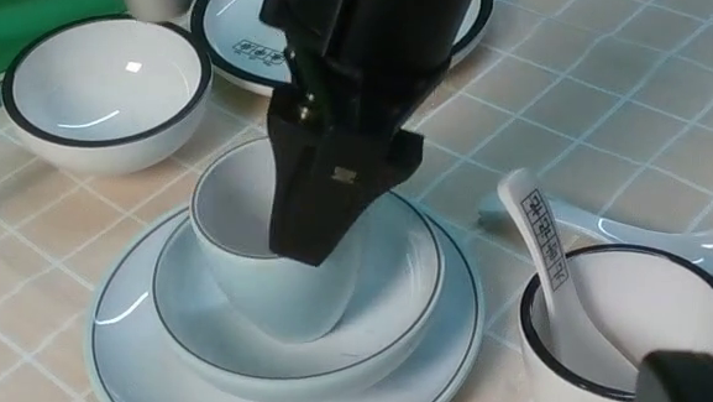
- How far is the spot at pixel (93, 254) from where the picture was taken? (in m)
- About 0.573 meters.
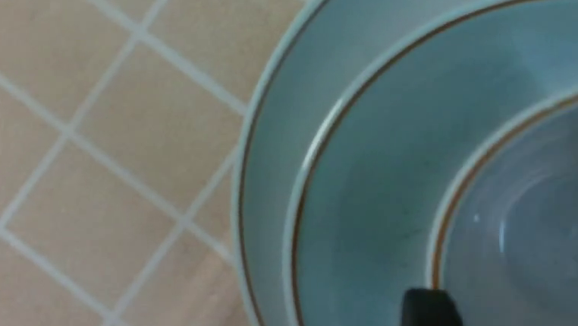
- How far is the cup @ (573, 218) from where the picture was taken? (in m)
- About 0.195 meters.
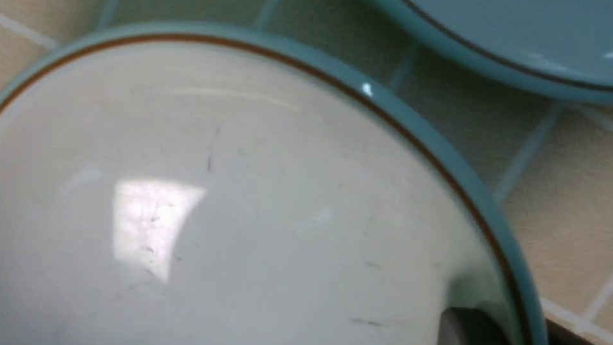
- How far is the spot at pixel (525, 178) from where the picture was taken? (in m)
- About 0.152 meters.
